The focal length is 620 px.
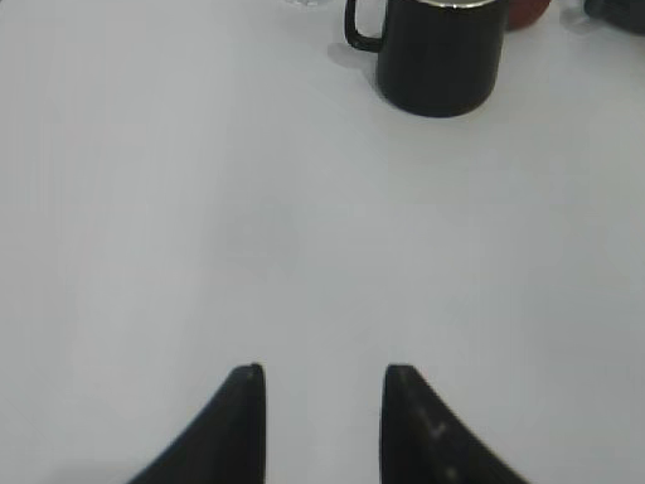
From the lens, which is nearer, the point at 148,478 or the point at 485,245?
the point at 148,478

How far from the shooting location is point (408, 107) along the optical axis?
463 mm

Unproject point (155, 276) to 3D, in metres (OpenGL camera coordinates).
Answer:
(-0.098, -0.020, -0.360)

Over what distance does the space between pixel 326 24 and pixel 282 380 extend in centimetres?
35.2

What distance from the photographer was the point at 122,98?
0.475 m

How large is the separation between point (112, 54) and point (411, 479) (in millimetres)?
502

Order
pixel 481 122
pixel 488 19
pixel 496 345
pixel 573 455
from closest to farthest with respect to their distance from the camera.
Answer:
pixel 573 455 → pixel 496 345 → pixel 488 19 → pixel 481 122

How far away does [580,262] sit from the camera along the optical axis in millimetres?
370

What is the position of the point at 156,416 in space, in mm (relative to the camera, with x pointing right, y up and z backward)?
(-81, -85, -302)

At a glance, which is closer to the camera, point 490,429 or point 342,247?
point 490,429

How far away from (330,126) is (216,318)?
0.182 meters

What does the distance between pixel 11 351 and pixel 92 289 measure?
0.052m

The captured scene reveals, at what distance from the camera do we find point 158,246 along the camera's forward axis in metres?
0.376

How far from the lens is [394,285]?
1.173 ft

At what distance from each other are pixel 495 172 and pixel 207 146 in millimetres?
200

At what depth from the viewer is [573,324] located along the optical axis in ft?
1.119

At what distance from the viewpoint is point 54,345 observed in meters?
0.329

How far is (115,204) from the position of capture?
1.309ft

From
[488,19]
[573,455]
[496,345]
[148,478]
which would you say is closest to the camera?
[148,478]

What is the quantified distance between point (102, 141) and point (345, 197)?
0.593 ft

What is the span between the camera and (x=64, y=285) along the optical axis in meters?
0.356

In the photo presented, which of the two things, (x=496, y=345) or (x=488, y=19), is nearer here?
(x=496, y=345)

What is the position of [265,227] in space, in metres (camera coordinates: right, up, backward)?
(-0.036, 0.009, -0.387)
